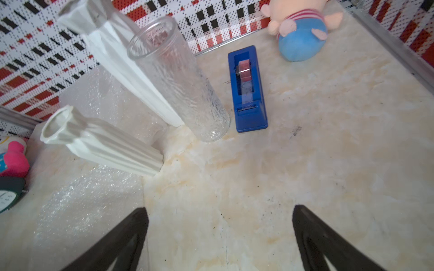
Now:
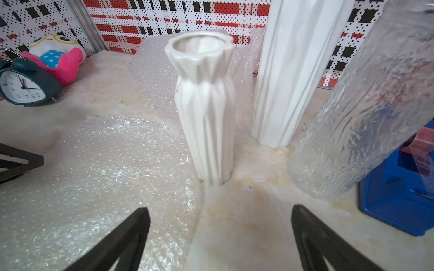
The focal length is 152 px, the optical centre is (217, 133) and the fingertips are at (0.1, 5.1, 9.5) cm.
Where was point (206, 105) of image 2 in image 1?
[87, 147]
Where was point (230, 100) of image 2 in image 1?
[101, 134]
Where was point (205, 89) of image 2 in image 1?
[78, 141]
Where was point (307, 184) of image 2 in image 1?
[207, 136]
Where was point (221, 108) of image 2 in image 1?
[98, 142]
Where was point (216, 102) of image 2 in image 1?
[91, 142]
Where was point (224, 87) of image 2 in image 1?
[90, 132]
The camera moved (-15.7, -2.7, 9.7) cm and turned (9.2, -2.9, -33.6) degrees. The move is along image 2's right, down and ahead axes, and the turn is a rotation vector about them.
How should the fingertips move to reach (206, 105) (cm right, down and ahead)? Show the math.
Same point in image 1: (87, 147)
Lens distortion: small
Corrected for the turn = (87, 147) rotated by (-9.2, 2.9, 33.6) degrees = (107, 100)
Shift in x = 107 - 206 = -99 px
Pixels from centre = 107 - 217 = -110 px
Depth = (focal length · move right - pixels from centre · move ahead) / shift = (152 · (-15.7) - (-110) · 9.7) / (-99) = (-2386.4 - (-1067)) / (-99) = -1319.4 / (-99) = 13.3 cm
Right of the camera ≈ -1.0 cm
Down from the camera ≈ -2.3 cm
From the fingertips = (right, down, depth) - fingertips = (-1.0, -2.3, 13.3) - (0.1, 5.1, 9.5) = (-1.1, -7.4, 3.8) cm
If I closed now, would that point be between the fingertips? no
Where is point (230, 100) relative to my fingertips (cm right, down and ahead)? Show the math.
Same point in image 1: (101, 134)
Lens distortion: small
Corrected for the turn = (101, 134) rotated by (-9.2, 2.9, 33.6) degrees = (125, 98)
Shift in x = 125 - 230 = -105 px
Pixels from centre = 125 - 217 = -92 px
Depth = (focal length · move right - pixels from centre · move ahead) / shift = (152 · (-15.7) - (-92) · 9.7) / (-105) = (-2386.4 - (-892.4)) / (-105) = -1494 / (-105) = 14.2 cm
Right of the camera ≈ 1.2 cm
Down from the camera ≈ -2.9 cm
From the fingertips = (right, down, depth) - fingertips = (1.2, -2.9, 14.2) - (0.1, 5.1, 9.5) = (1.1, -8.0, 4.7) cm
If I closed now, would that point be between the fingertips? no
